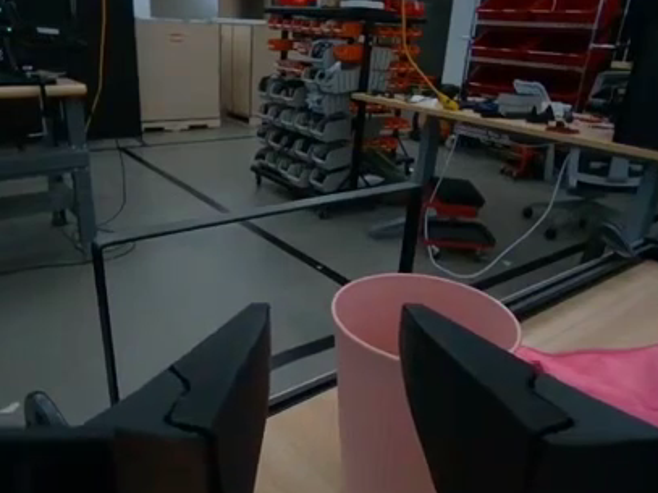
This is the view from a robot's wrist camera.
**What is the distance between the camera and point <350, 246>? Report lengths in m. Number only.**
3.05

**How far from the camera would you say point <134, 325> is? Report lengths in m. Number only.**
2.05

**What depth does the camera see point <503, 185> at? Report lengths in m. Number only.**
4.32

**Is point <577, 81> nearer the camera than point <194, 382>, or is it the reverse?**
point <194, 382>

